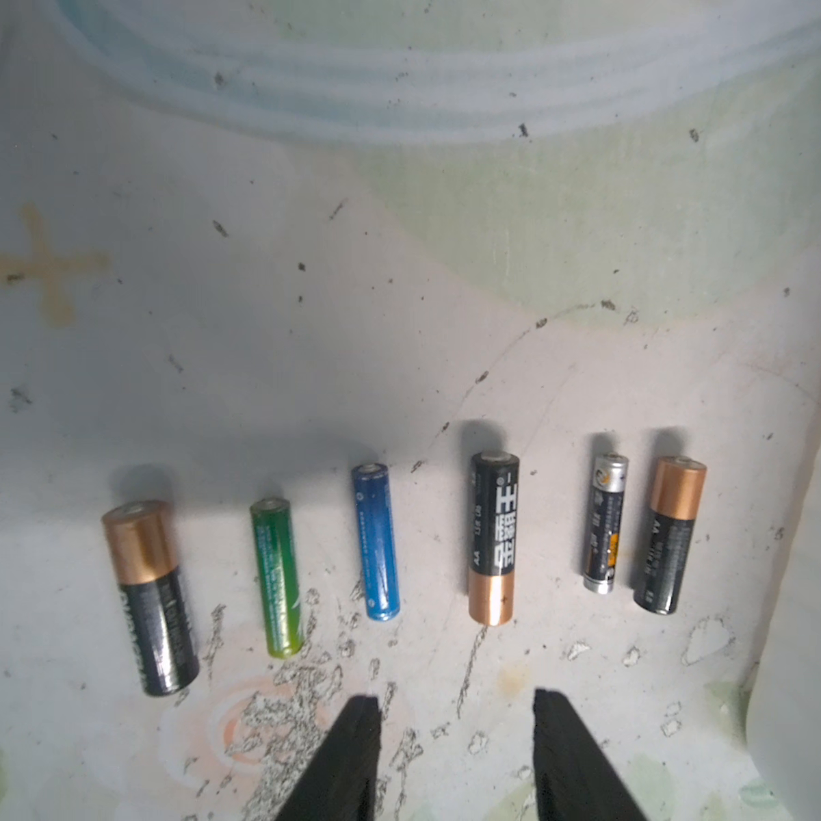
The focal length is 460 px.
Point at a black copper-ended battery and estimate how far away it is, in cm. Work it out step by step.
Pixel: (677, 483)
Edges: (650, 611), (684, 457)
Size in pixels = sqrt((684 - 650)^2 + (611 - 457)^2) = 158 px
Actual size ≈ 5.0 cm
Depth = focal length * actual size / size in pixels = 460 * 5.0 / 158 = 14.6 cm
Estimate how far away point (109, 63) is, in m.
0.101
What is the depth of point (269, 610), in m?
0.129
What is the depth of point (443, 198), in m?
0.121
